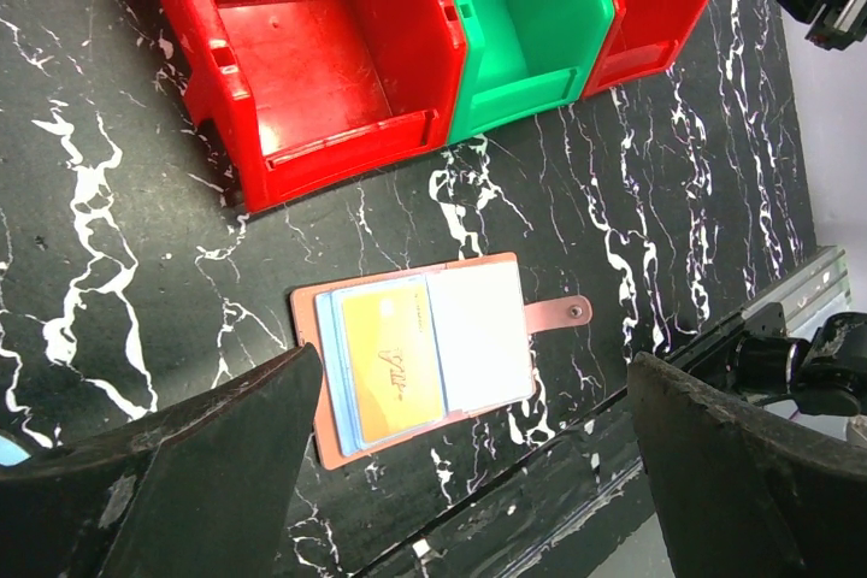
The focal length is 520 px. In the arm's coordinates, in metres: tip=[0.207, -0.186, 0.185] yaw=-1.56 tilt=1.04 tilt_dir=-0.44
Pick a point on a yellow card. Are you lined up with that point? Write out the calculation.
Yellow card: pixel (387, 316)
Where the gripper would land if it went straight down: (293, 329)
Error right in the image ≈ 0.052 m
Error up in the image ≈ 0.006 m
Image right, in the arm's axes = (cos(yaw), sin(yaw)) = (cos(-1.56), sin(-1.56)) = (0.011, -1.000)
Image up, in the arm's axes = (-sin(yaw), cos(yaw)) = (1.000, 0.011)
Move = error right × image right + error up × image up = 0.052 × (0.011, -1.000) + 0.006 × (1.000, 0.011) = (0.007, -0.052) m
Goal = tip + move = (0.207, -0.186) + (0.007, -0.052) = (0.214, -0.238) m
Distance to move = √(0.007² + (-0.052)²) = 0.052 m
Lined up (within 0.02 m)? 0.052 ≥ 0.02, so no
